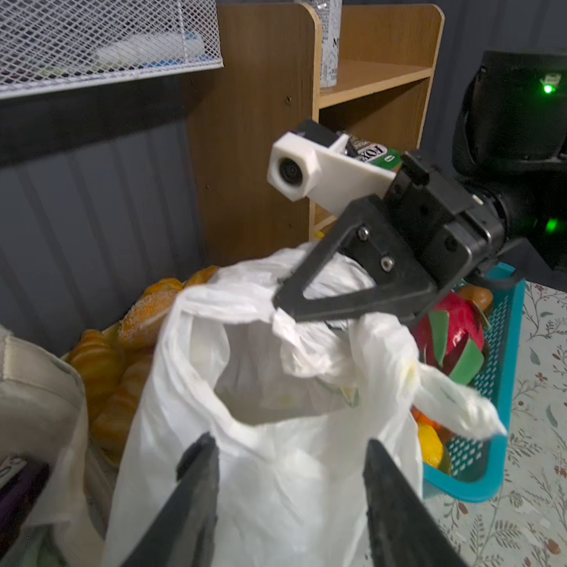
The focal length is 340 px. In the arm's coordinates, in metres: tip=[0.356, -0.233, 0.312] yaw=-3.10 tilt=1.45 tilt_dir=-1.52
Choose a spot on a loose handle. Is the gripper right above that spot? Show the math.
Loose handle: at (458, 409)
Going straight down, the gripper lands at: (291, 530)
Error right in the image ~ 0.062 m
Error up in the image ~ 0.023 m
Image right, in the arm's axes = (cos(yaw), sin(yaw)) = (cos(-3.10), sin(-3.10)) = (-0.999, -0.042)
Image up, in the arm's axes = (-sin(yaw), cos(yaw)) = (0.042, -0.999)
Move = error right * image right + error up * image up = 0.062 * (-0.999, -0.042) + 0.023 * (0.042, -0.999) = (-0.061, -0.026) m
Goal = tip + move = (0.356, -0.233) + (-0.061, -0.026) = (0.295, -0.259) m
Length of the move = sqrt((-0.061)**2 + (-0.026)**2) = 0.066 m
Lined up (within 0.02 m)? 0.066 >= 0.02, so no
